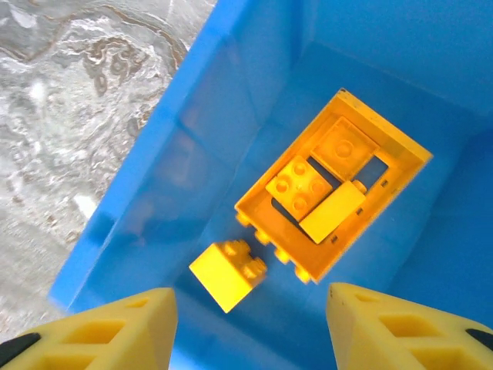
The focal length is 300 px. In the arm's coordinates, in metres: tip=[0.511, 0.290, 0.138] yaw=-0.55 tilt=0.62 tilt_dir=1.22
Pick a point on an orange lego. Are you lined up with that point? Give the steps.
Orange lego: pixel (348, 134)
Spot straight below the gripper: (273, 263)
Offset right in the picture ≈ 0.052 m
Offset up in the picture ≈ 0.081 m
Picture right, in the arm's axes = (cos(yaw), sin(yaw)) = (cos(-0.55), sin(-0.55)) = (0.853, -0.523)
Picture up, in the arm's axes = (-sin(yaw), cos(yaw)) = (0.523, 0.853)
Move = offset right · picture right + offset up · picture up = 0.052 · (0.853, -0.523) + 0.081 · (0.523, 0.853) = (0.087, 0.042) m
Goal = tip + move = (0.511, 0.290) + (0.087, 0.042) = (0.598, 0.332) m
Distance to move = √(0.087² + 0.042²) = 0.097 m
Lined up (within 0.02 m)? 0.097 ≥ 0.02, so no
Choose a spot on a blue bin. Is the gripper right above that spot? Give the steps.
Blue bin: pixel (267, 62)
Spot straight below the gripper: (273, 263)
Offset right in the picture ≈ 0.005 m
Offset up in the picture ≈ 0.112 m
Picture right, in the arm's axes = (cos(yaw), sin(yaw)) = (cos(-0.55), sin(-0.55)) = (0.853, -0.523)
Picture up, in the arm's axes = (-sin(yaw), cos(yaw)) = (0.523, 0.853)
Move = offset right · picture right + offset up · picture up = 0.005 · (0.853, -0.523) + 0.112 · (0.523, 0.853) = (0.063, 0.093) m
Goal = tip + move = (0.511, 0.290) + (0.063, 0.093) = (0.574, 0.383) m
Distance to move = √(0.063² + 0.093²) = 0.112 m
Lined up (within 0.02 m)? 0.112 ≥ 0.02, so no
